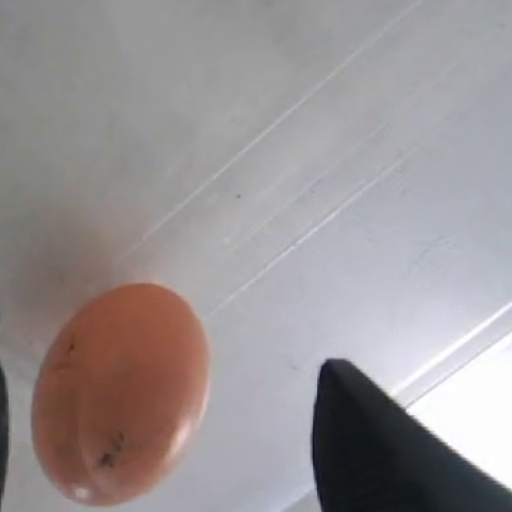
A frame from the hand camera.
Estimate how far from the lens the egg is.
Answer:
~0.160 metres
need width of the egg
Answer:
~0.040 metres
